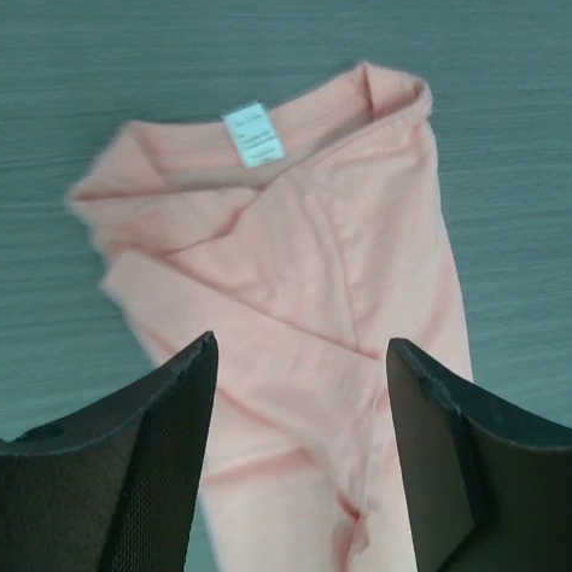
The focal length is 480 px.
- Please estimate the fingertips' distance from the pink cloth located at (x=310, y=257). Use millimeters. Just the number.
= 158
